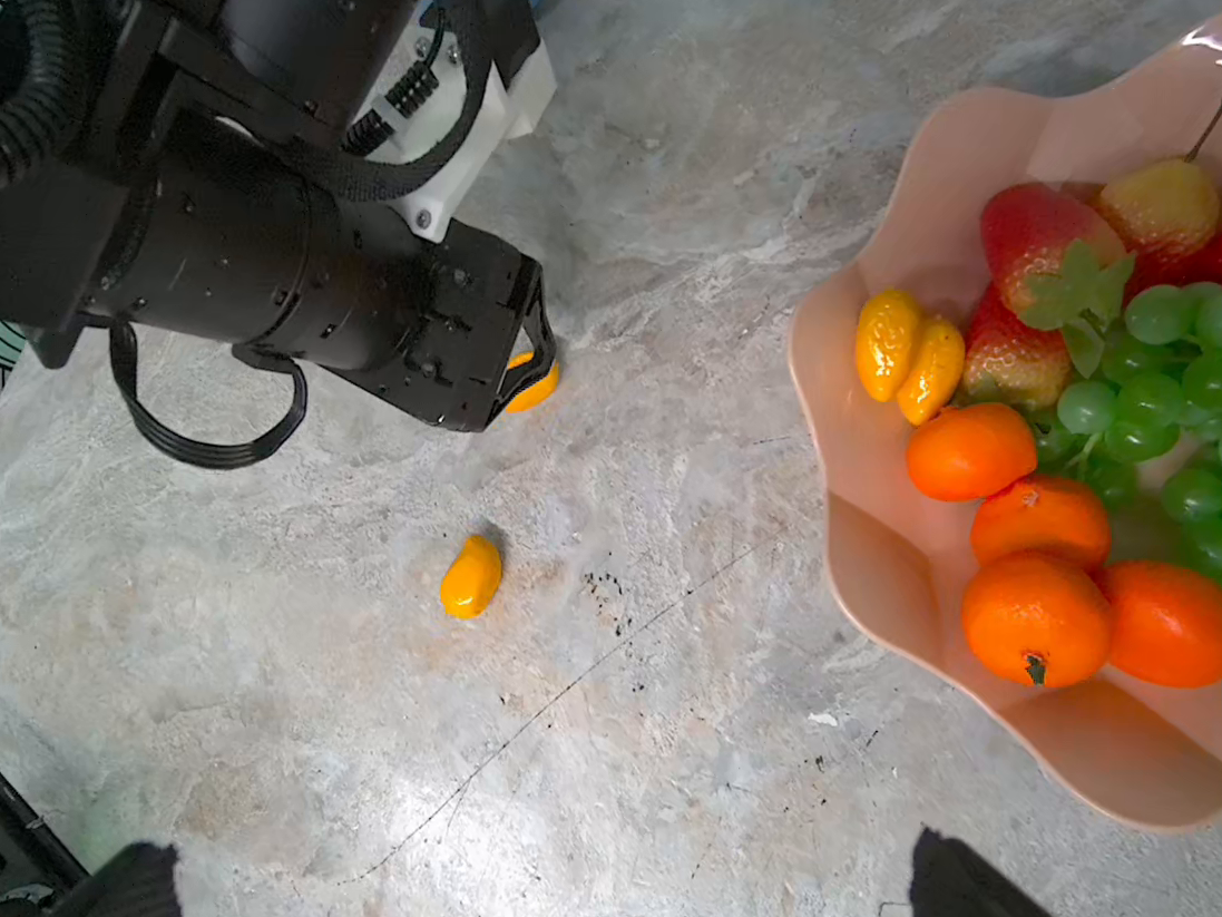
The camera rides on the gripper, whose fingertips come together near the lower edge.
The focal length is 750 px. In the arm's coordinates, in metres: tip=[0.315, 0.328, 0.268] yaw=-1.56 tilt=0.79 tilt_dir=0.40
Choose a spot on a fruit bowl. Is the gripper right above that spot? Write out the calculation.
Fruit bowl: pixel (1163, 754)
Where the gripper would land: (739, 725)
Gap right in the image ≈ 0.136 m
Gap up in the image ≈ -0.002 m
Image right, in the arm's axes = (cos(yaw), sin(yaw)) = (cos(-1.56), sin(-1.56)) = (0.011, -1.000)
Image up, in the arm's axes = (-sin(yaw), cos(yaw)) = (1.000, 0.011)
Move = gap right · image right + gap up · image up = 0.136 · (0.011, -1.000) + (-0.002) · (1.000, 0.011) = (-0.001, -0.136) m
Goal = tip + move = (0.315, 0.328) + (-0.001, -0.136) = (0.314, 0.192) m
Distance to move = √((-0.001)² + (-0.136)²) = 0.136 m
Lined up (within 0.02 m)? 0.136 ≥ 0.02, so no
